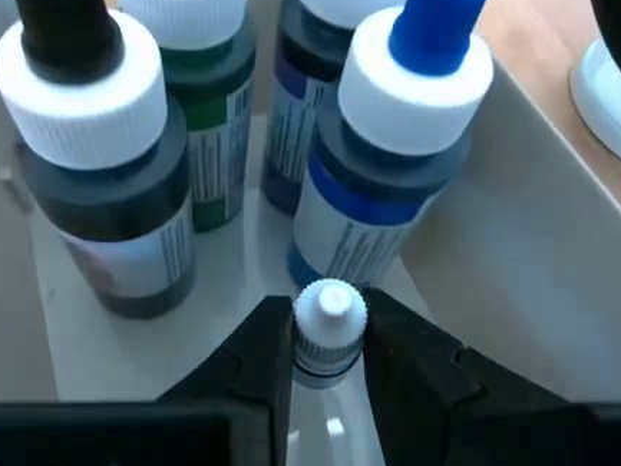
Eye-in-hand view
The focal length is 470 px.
When point <235, 194> and point <116, 113> are compared by camera distance, the farther is point <235, 194>.
Between point <55, 276> and point <129, 99>, the one that comes first in depth is point <129, 99>.
The picture puts point <449, 386> at a depth of 6.5cm.
Measured from the camera, point <128, 288> is 12.5cm away.
The picture puts point <85, 2> at a depth of 6.6cm.
